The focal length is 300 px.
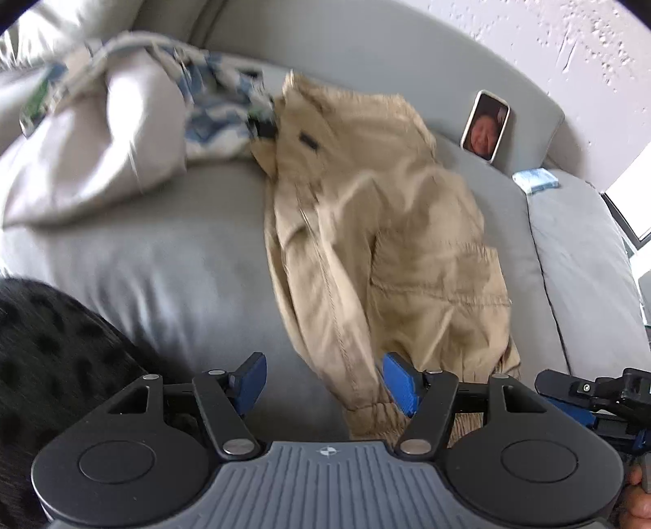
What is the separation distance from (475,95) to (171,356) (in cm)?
70.7

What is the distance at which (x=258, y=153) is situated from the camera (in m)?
0.278

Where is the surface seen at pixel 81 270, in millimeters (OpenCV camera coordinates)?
(-186, -10, 170)

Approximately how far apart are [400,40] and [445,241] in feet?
1.716

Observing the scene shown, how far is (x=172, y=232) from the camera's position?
20.1 cm

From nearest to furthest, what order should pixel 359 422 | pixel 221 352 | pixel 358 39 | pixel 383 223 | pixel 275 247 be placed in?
pixel 359 422, pixel 221 352, pixel 275 247, pixel 383 223, pixel 358 39

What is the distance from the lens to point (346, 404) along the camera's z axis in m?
0.160

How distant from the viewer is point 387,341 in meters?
0.193

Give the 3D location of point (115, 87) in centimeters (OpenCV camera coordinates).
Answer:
(-19.7, -18.1, 18.0)

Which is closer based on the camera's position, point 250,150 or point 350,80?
point 250,150

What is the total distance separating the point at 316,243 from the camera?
20.8cm

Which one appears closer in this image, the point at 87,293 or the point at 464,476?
the point at 464,476

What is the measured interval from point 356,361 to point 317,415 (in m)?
0.050

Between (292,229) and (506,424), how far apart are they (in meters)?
0.185

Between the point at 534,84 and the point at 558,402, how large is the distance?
2.362 feet

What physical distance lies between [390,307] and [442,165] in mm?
353

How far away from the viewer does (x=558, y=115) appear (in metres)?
0.481

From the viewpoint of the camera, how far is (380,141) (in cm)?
40.9

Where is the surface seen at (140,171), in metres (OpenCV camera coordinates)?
(-0.138, -0.082, 0.178)

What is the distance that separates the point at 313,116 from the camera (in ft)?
1.123

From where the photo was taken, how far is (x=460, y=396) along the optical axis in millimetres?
89

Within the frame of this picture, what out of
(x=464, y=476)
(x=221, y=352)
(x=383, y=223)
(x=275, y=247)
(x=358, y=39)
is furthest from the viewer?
(x=358, y=39)
